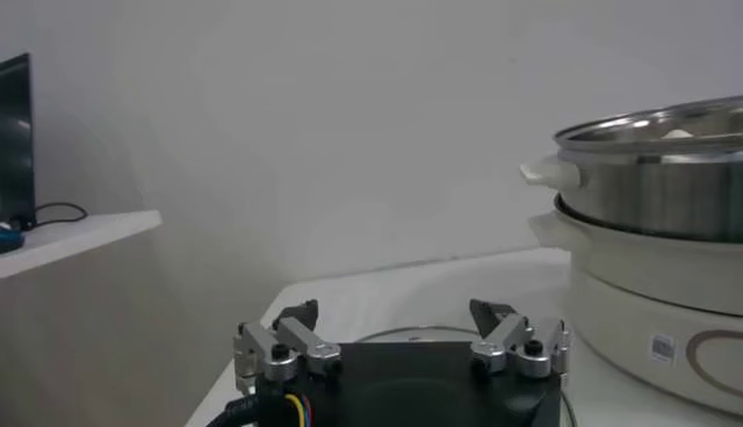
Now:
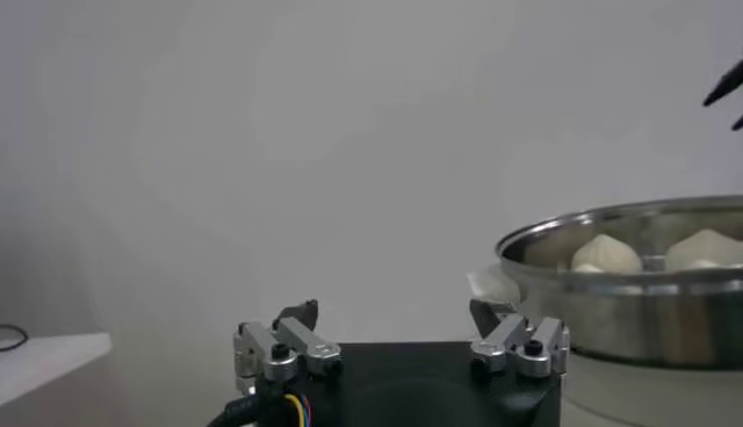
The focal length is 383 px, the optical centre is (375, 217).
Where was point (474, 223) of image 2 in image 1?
[525, 131]
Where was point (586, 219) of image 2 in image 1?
[664, 117]
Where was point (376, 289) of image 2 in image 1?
[416, 196]
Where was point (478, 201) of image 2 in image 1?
[533, 106]
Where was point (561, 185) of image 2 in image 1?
[629, 91]
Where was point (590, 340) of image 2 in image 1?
[658, 219]
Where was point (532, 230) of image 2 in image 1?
[599, 125]
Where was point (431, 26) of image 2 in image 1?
out of view
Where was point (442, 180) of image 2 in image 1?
[495, 81]
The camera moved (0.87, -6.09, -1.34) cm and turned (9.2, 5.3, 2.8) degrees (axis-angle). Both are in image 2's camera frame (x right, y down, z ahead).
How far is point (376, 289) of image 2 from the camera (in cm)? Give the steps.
Match in image 1: (416, 196)
Lens distortion: small
Corrected for the turn = (416, 196) rotated by (-9.2, -5.3, -2.8) degrees = (381, 257)
Shift in y = 257 - 289 = -32 px
Pixels from centre = 257 - 217 = 40 px
Depth = (focal length × move down - pixels from centre × move ahead) / shift = (383 × (-6.09) - 40 × (-1.34)) / (-32) = (-2332.47 - (-53.6)) / (-32) = -2278.87 / (-32) = 71.2 cm
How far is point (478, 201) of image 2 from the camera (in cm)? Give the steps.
Match in image 1: (533, 106)
Lens distortion: small
Corrected for the turn = (533, 106) rotated by (-9.2, -5.3, -2.8) degrees = (485, 166)
Shift in y = 166 - 201 = -35 px
Pixels from centre = 166 - 217 = -51 px
Depth = (focal length × move down - pixels from centre × move ahead) / shift = (383 × (-6.09) - (-51) × (-1.34)) / (-35) = (-2332.47 - 68.34) / (-35) = -2400.81 / (-35) = 68.6 cm
